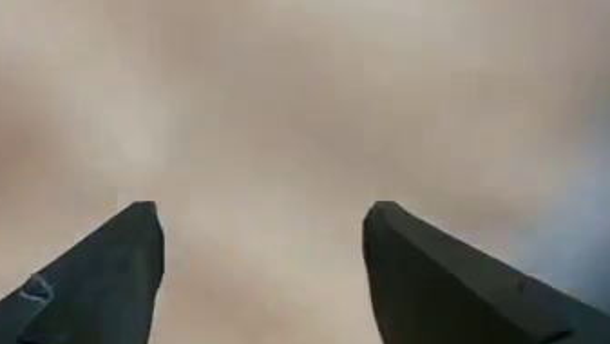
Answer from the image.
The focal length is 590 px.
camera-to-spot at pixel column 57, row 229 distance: 20.1 centimeters
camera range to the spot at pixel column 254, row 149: 20.0 centimeters
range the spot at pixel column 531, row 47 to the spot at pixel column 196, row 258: 13.1 centimeters
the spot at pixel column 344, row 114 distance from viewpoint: 20.0 centimeters
